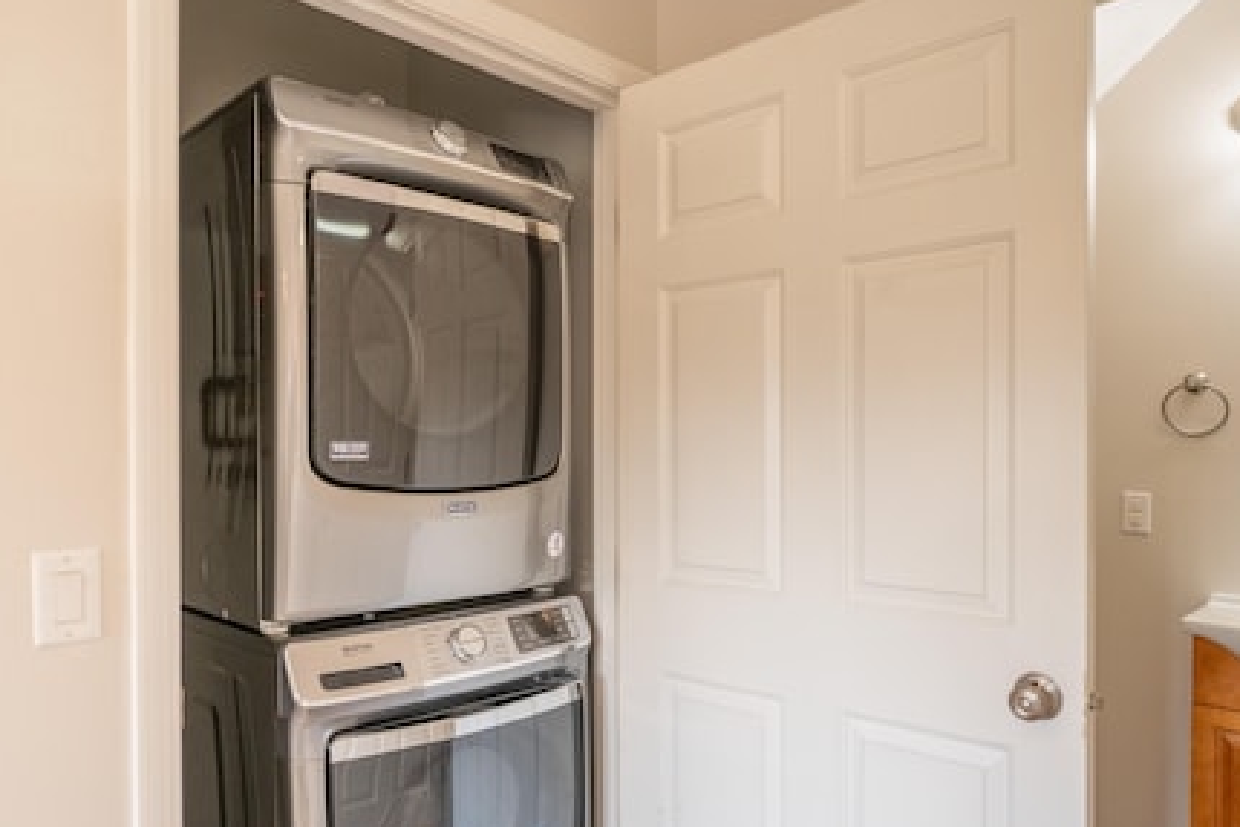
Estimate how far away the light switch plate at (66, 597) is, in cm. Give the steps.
Edges: (66, 549), (66, 644)
True span ≈ 12.2 cm
Span in pixels = 644 - 549 = 95 px
Focal length ≈ 840 px
Depth = focal length · true span / span in pixels = 840 · 12.2 / 95 = 107.9 cm
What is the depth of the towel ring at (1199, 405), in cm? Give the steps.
Edges: (1158, 406), (1232, 406)
True span ≈ 21.0 cm
Span in pixels = 1232 - 1158 = 74 px
Depth = focal length · true span / span in pixels = 840 · 21.0 / 74 = 238.4 cm
